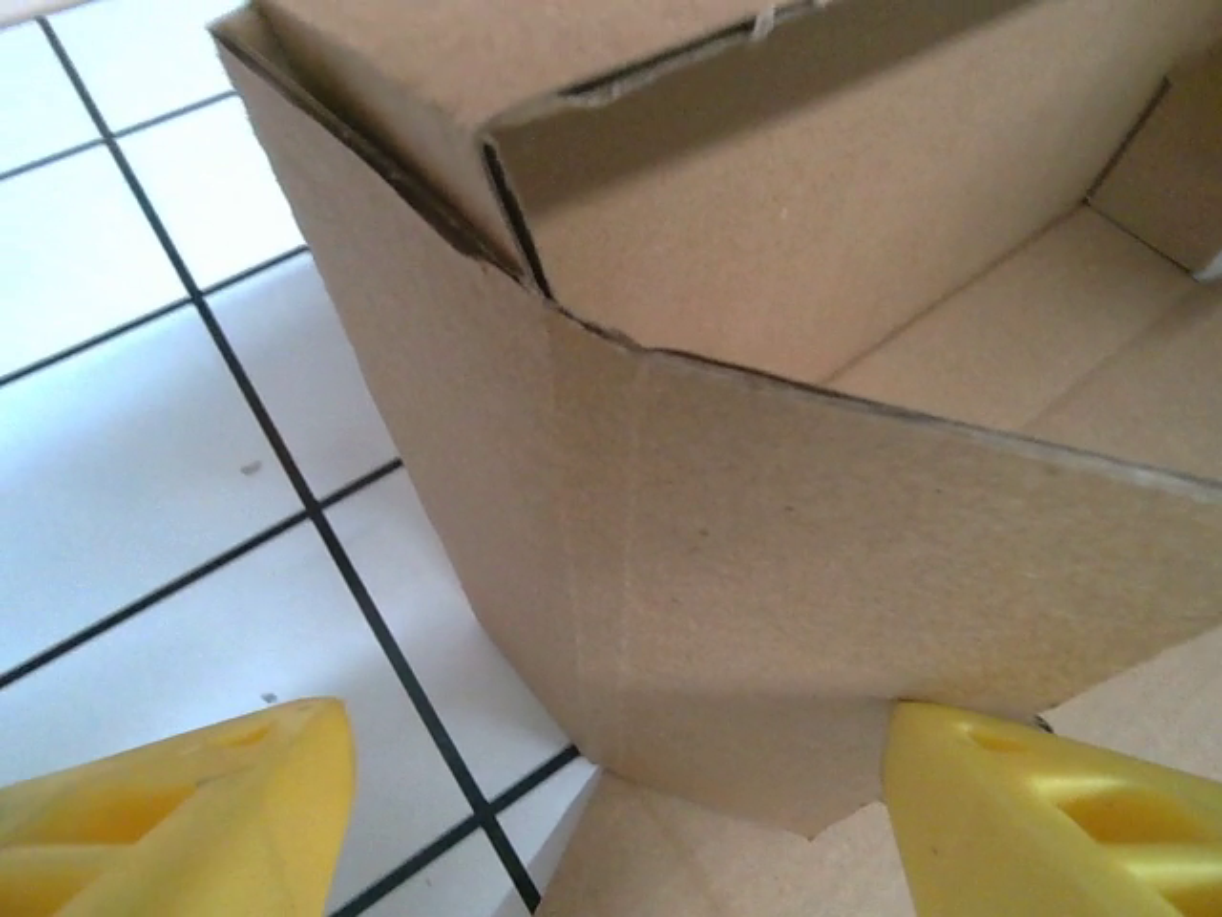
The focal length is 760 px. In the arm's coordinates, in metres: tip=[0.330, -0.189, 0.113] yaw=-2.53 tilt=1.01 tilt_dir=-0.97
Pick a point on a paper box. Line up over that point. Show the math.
Paper box: at (764, 554)
Where the gripper would land: (605, 825)
Error right in the picture ≈ 0.013 m
Error up in the picture ≈ 0.012 m
Picture right, in the arm's axes = (cos(yaw), sin(yaw)) = (cos(-2.53), sin(-2.53)) = (-0.819, -0.574)
Picture up, in the arm's axes = (-sin(yaw), cos(yaw)) = (0.574, -0.819)
Move = error right × picture right + error up × picture up = 0.013 × (-0.819, -0.574) + 0.012 × (0.574, -0.819) = (-0.004, -0.017) m
Goal = tip + move = (0.330, -0.189) + (-0.004, -0.017) = (0.326, -0.206) m
Distance to move = √((-0.004)² + (-0.017)²) = 0.017 m
Already lined up (within 0.02 m)? 0.017 < 0.02, so yes
